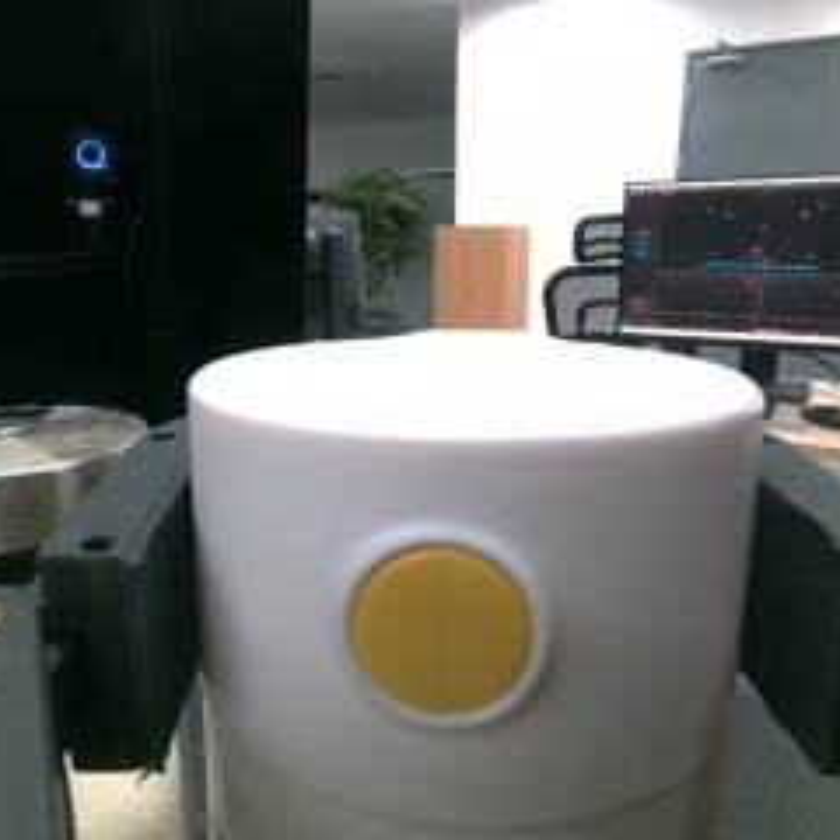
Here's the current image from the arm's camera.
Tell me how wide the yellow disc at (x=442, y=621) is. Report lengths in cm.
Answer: approx. 1.5 cm
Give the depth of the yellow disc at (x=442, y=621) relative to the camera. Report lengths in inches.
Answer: approx. 2.4 in
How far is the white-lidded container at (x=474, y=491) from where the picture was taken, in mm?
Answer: approx. 60 mm
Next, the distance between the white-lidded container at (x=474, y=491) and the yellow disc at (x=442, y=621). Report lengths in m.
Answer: approx. 0.011 m
